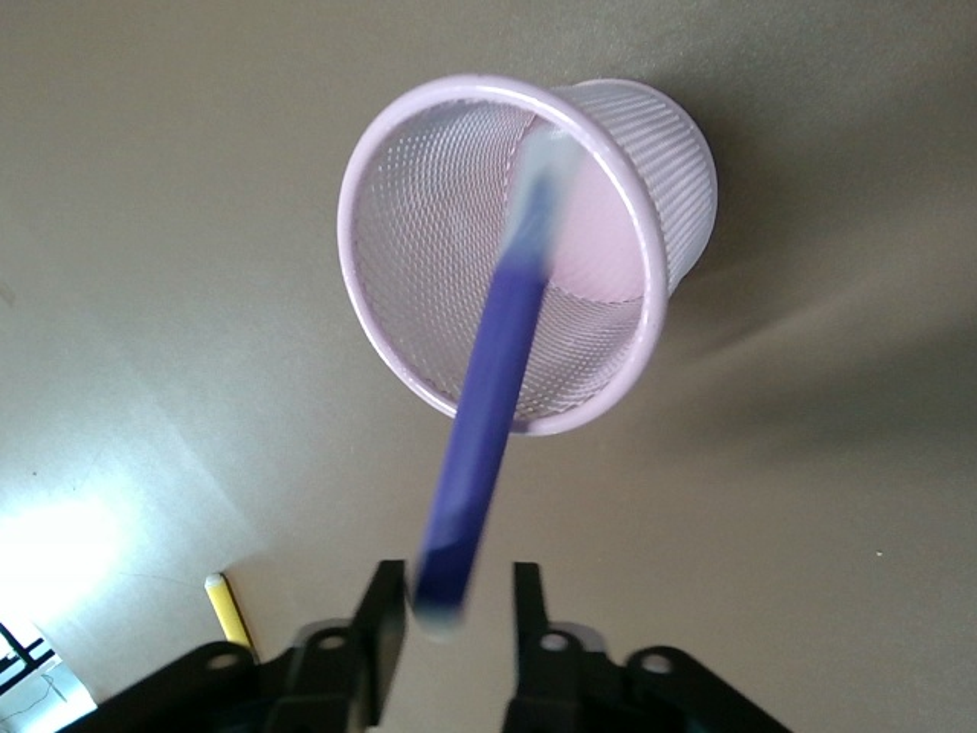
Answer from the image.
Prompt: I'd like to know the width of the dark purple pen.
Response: 0.014 meters

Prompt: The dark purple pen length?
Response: 0.127 meters

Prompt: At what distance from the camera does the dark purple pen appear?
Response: 0.141 meters

